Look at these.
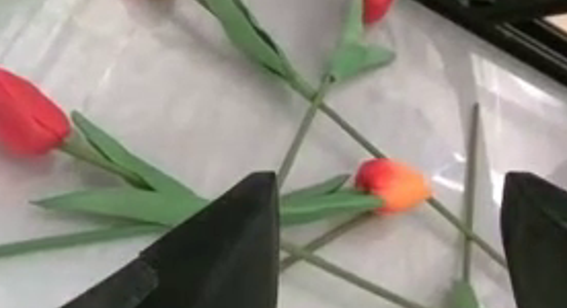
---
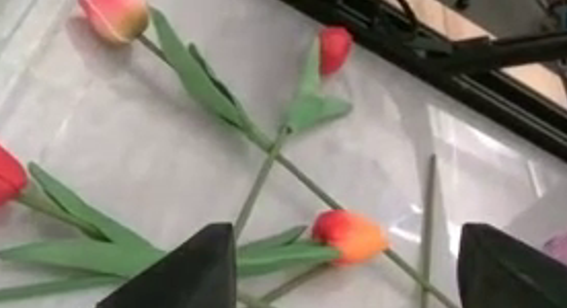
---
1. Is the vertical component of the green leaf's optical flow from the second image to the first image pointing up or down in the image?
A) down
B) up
B
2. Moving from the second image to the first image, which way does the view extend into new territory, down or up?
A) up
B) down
B
